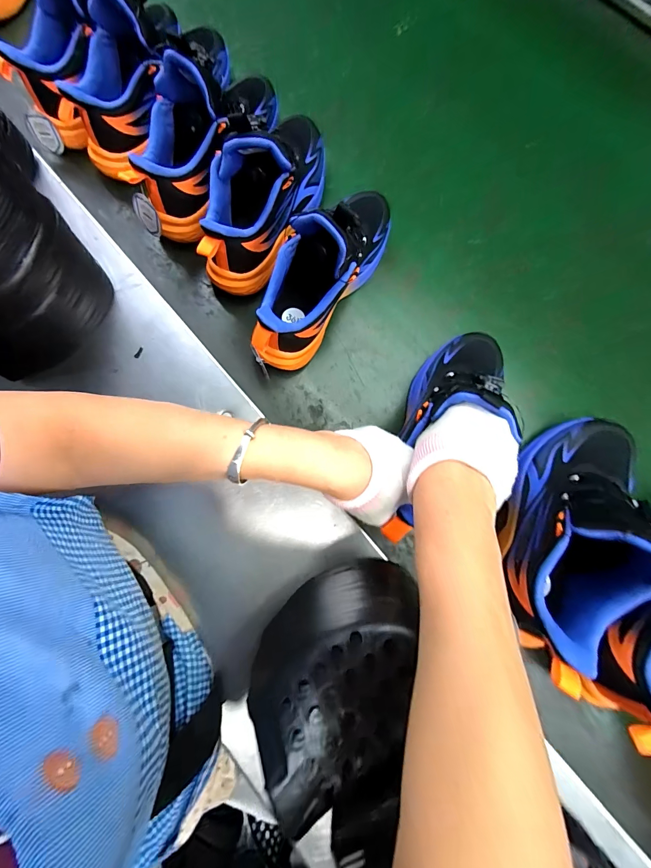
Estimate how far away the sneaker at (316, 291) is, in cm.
38.0
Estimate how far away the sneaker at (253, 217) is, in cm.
40.1
